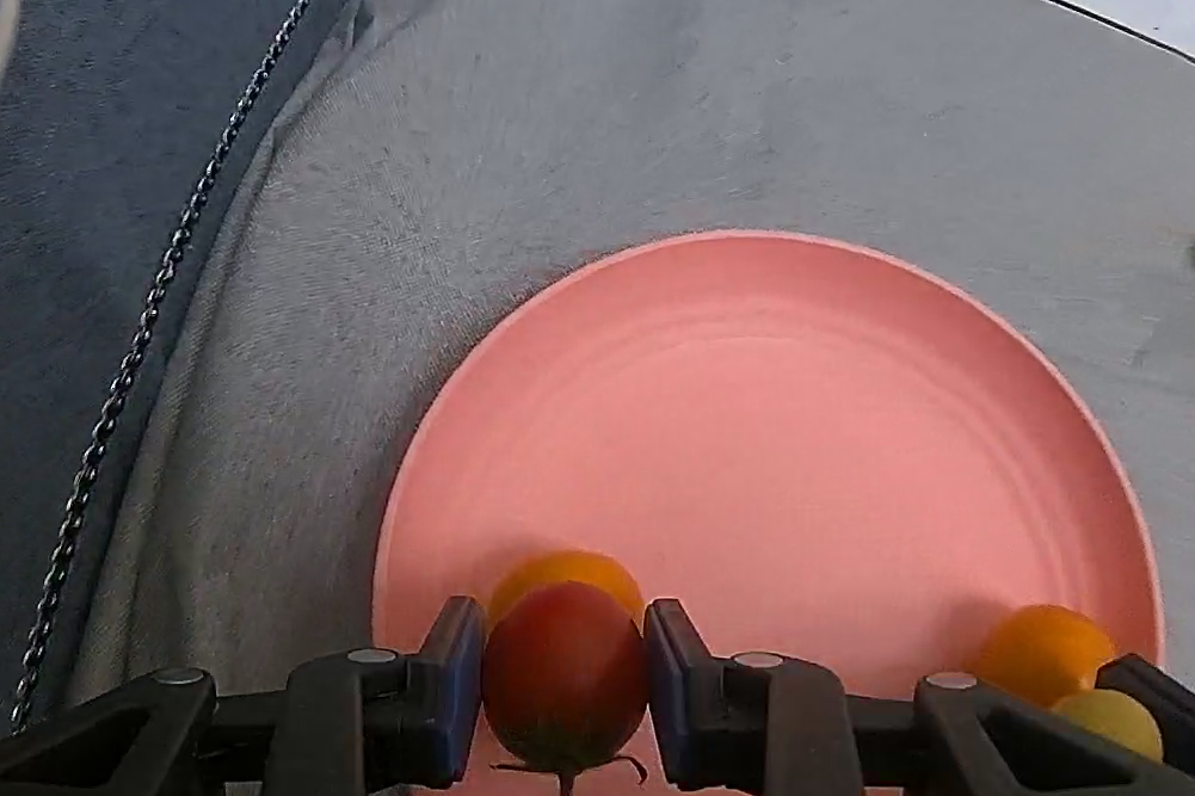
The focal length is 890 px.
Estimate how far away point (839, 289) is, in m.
0.237
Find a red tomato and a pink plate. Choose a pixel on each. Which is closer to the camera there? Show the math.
Red tomato: pixel (562, 670), depth ≈ 13.5 cm
Pink plate: pixel (814, 449), depth ≈ 22.7 cm
Compare the depths: 13.5 < 22.7
Closer: red tomato
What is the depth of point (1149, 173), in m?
0.303
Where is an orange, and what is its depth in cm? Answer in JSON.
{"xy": [1046, 653], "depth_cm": 18.4}
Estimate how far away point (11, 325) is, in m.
0.145
